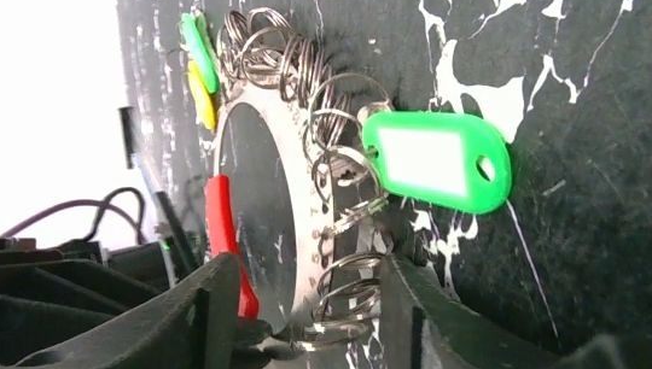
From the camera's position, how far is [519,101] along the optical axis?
0.330 ft

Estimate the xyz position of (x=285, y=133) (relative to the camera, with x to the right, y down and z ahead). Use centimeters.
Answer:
(-1.3, -1.6, 17.0)

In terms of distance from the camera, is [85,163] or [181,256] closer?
[181,256]

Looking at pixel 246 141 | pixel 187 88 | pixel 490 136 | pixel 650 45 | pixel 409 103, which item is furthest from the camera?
pixel 187 88

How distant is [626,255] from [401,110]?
67mm

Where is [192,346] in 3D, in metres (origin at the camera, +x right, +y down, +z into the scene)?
(-0.026, 0.031, 0.100)

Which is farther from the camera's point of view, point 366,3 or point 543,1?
point 366,3

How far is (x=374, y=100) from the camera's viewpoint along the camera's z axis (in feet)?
0.478

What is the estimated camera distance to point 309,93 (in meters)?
0.164

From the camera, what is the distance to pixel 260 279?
280 millimetres

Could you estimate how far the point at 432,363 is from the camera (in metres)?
0.079

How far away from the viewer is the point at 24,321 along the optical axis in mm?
133

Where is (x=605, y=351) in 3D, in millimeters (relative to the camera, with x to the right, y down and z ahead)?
(20, 12, 37)

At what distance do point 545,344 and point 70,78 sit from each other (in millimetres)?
675

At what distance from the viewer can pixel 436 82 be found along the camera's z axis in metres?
0.122

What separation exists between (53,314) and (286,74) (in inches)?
3.88

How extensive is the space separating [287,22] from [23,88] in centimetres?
57.0

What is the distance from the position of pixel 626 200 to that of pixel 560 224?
1.4cm

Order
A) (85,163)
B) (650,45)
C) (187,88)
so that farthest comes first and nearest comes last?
(85,163)
(187,88)
(650,45)

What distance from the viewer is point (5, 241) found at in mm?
182

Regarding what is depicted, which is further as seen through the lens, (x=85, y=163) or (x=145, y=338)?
(x=85, y=163)

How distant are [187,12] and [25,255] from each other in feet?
0.634

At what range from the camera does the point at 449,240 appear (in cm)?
12.7
